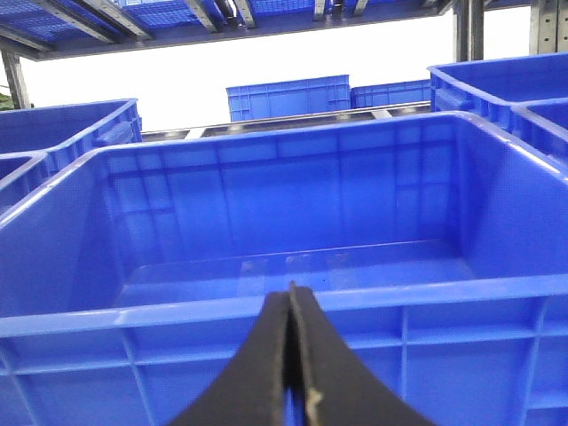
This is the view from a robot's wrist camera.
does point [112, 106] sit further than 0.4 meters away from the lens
Yes.
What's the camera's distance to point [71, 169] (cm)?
Approx. 45.3 centimeters.
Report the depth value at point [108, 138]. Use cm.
Approx. 64.8 centimeters.
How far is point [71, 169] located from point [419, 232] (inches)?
Approx. 15.9 inches.
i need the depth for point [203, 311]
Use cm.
Approx. 21.6 centimeters.
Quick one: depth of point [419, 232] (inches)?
Approx. 21.4 inches.
